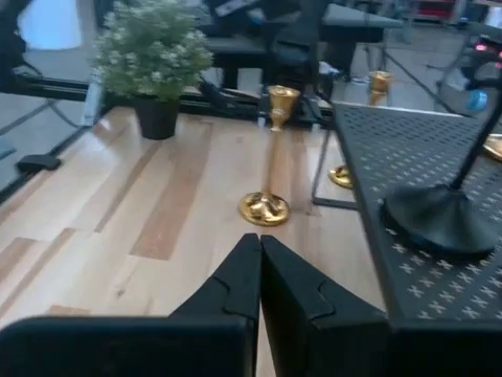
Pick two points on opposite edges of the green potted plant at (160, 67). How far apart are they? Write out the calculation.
True size ≈ 14.8 cm
Opposite edges: (102, 35), (194, 85)
Size in pixels = √((194 − 102)² + (85 − 35)²) = 105 px
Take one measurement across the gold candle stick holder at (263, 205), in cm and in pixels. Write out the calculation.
True size ≈ 17.0 cm
Opposite edges: (262, 225), (274, 86)
Size in pixels = √((274 − 262)² + (225 − 86)²) = 140 px
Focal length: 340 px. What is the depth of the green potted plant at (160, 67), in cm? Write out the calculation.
Distance from the camera = focal length × true size / size in pixels = 340 × 14.8 / 105 = 47.9 cm
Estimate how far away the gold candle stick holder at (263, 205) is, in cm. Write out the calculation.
Distance from the camera = focal length × true size / size in pixels = 340 × 17.0 / 140 = 41.3 cm
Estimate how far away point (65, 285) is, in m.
0.335
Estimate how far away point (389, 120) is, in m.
0.374
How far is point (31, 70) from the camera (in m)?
0.759
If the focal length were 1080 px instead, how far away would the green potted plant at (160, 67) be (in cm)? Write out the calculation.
Distance from the camera = focal length × true size / size in pixels = 1080 × 14.8 / 105 = 152.2 cm
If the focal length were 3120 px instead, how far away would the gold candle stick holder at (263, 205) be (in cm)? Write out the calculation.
Distance from the camera = focal length × true size / size in pixels = 3120 × 17.0 / 140 = 378.9 cm
